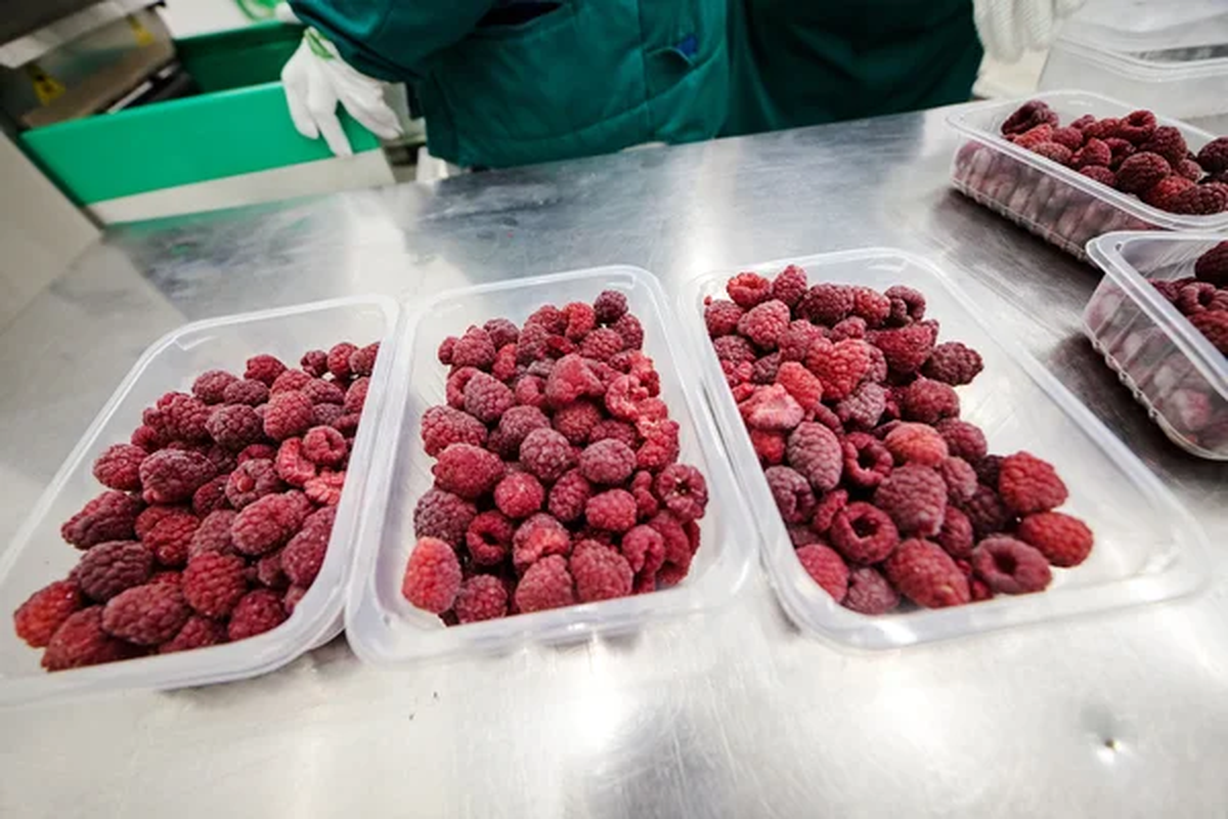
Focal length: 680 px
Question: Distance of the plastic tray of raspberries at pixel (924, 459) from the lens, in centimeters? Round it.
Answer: 22 centimeters

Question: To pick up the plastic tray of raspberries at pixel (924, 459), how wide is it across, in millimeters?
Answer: 113 millimeters

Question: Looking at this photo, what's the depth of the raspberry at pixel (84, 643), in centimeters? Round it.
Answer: 19 centimeters

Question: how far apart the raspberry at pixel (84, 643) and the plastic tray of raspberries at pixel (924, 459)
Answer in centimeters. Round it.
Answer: 26 centimeters

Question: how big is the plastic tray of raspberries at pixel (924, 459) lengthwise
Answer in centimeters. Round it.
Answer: 18 centimeters

